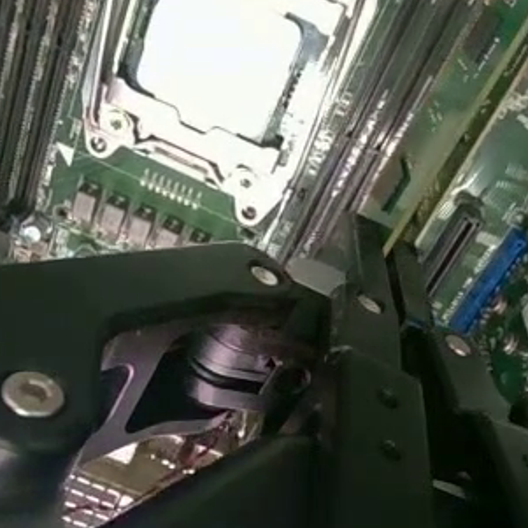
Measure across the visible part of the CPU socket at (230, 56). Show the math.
True span ≈ 7.7 cm
Opposite edges: (98, 26), (342, 82)
Span in pixels = √((342 − 98)² + (82 − 26)²) = 250 px
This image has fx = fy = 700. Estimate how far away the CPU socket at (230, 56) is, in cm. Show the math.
Distance from the camera = focal length × true span / span in pixels = 700 × 7.7 / 250 = 21.6 cm
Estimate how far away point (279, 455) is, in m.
0.087
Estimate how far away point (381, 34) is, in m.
0.208
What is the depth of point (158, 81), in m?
0.217
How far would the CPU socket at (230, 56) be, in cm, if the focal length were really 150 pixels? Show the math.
Distance from the camera = focal length × true span / span in pixels = 150 × 7.7 / 250 = 4.6 cm
